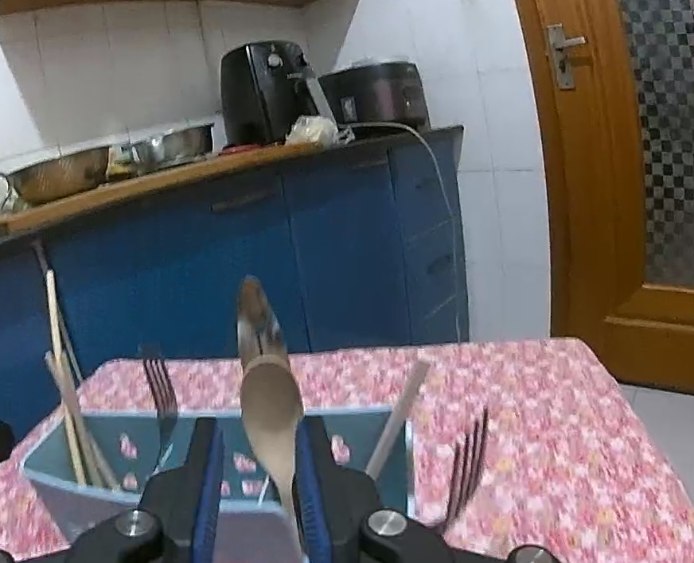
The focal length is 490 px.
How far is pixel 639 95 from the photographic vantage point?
1085 millimetres

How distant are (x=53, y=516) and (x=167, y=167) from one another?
0.94m

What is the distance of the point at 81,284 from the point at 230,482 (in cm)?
49.1

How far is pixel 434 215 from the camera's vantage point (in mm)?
1398

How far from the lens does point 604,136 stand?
1185mm

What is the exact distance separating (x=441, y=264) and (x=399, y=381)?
1034 mm

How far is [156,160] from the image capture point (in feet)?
3.38

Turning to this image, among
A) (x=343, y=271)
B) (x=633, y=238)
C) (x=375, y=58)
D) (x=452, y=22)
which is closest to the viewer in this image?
(x=343, y=271)

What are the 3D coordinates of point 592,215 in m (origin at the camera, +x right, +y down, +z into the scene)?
(0.717, -0.193, 1.281)

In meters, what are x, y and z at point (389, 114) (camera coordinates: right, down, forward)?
(0.133, -0.474, 1.336)

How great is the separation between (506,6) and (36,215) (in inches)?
52.66

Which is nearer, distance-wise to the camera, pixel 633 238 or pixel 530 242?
pixel 633 238

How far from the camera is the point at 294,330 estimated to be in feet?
3.19

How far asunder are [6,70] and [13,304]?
2.389ft

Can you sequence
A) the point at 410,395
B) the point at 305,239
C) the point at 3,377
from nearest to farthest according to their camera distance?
1. the point at 410,395
2. the point at 3,377
3. the point at 305,239

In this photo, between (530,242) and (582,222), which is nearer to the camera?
(582,222)

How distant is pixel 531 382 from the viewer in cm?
42.0

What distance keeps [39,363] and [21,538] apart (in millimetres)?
356

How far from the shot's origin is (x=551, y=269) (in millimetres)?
1411

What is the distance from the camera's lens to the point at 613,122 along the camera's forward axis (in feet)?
3.79

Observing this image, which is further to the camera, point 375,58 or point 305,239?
point 375,58

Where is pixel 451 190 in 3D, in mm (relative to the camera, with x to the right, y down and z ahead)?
(330, -281, 1483)

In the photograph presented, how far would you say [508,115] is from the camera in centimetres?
136.1
